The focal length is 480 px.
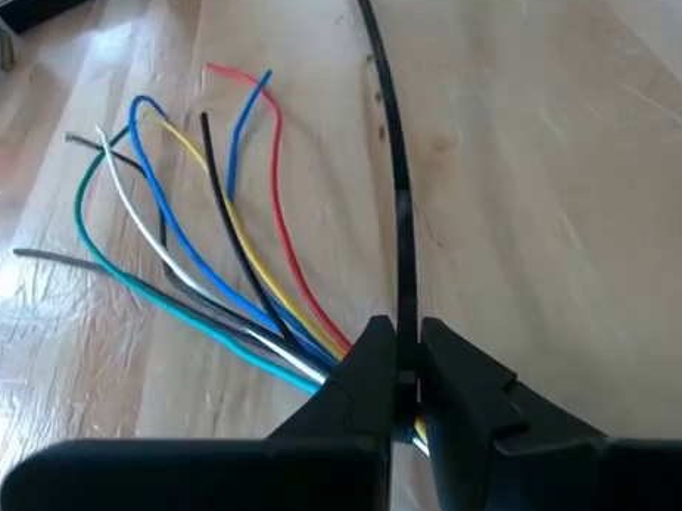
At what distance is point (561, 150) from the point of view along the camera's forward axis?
138 millimetres

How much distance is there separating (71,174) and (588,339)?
0.775 feet

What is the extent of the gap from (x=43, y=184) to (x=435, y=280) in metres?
0.211

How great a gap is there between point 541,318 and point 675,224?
0.041m

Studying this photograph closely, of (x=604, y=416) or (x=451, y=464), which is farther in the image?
(x=604, y=416)

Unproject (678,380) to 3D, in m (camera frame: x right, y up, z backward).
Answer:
(0.070, -0.026, -0.095)

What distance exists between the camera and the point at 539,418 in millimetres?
61

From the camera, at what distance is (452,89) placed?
0.171 meters

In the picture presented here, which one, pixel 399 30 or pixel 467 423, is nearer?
pixel 467 423

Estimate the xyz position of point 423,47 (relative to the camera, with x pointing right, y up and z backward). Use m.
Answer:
(0.033, 0.084, -0.191)

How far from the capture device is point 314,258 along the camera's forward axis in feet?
0.493

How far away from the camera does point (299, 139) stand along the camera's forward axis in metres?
0.187

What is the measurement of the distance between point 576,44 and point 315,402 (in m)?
0.157

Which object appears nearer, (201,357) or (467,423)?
(467,423)

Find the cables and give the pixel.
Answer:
[205,270]

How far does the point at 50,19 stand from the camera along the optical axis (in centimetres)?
39.3

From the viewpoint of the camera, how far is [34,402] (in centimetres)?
16.0

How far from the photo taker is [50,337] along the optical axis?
0.175 metres
